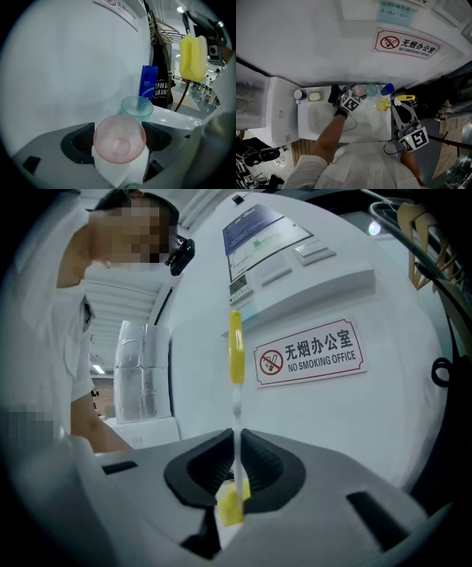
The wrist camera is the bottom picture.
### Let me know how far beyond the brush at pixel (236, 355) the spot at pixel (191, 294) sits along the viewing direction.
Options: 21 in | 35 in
21 in

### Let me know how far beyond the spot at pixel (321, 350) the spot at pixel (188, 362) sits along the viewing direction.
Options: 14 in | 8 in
14 in

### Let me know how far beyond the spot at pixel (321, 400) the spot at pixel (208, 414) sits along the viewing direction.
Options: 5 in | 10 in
10 in

